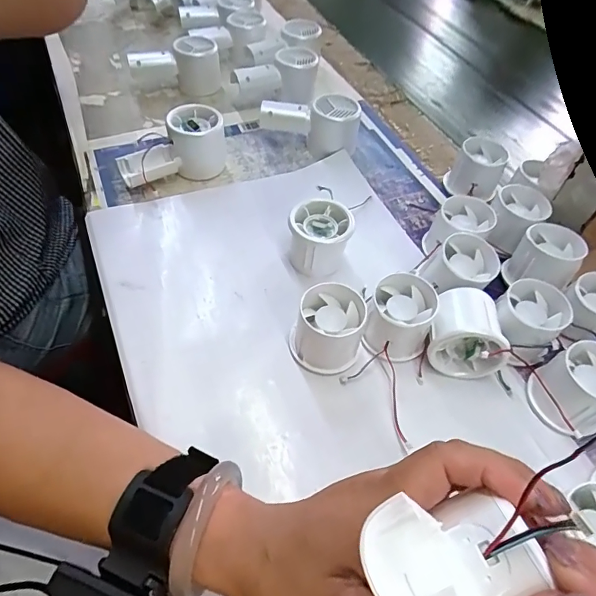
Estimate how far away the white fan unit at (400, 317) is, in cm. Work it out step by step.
Edge pixels: (421, 277), (391, 360)
Actual size ≈ 7.1 cm
Size in the image = sqrt((421 - 391)^2 + (360 - 277)^2) = 88 px
Focal length ≈ 450 px
Distance from the camera = focal length * actual size / size in the image = 450 * 7.1 / 88 = 36.3 cm
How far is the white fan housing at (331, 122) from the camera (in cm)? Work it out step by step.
Edge pixels: (324, 94), (324, 157)
Actual size ≈ 7.3 cm
Size in the image = 157 - 94 = 63 px
Distance from the camera = focal length * actual size / size in the image = 450 * 7.3 / 63 = 52.1 cm
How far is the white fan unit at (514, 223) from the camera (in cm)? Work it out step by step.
Edge pixels: (487, 240), (538, 190)
Actual size ≈ 7.1 cm
Size in the image = sqrt((538 - 487)^2 + (240 - 190)^2) = 71 px
Distance from the camera = focal length * actual size / size in the image = 450 * 7.1 / 71 = 45.0 cm
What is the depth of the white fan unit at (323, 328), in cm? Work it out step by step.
Edge pixels: (327, 282), (327, 374)
Actual size ≈ 7.3 cm
Size in the image = 374 - 282 = 92 px
Distance from the camera = focal length * actual size / size in the image = 450 * 7.3 / 92 = 35.7 cm
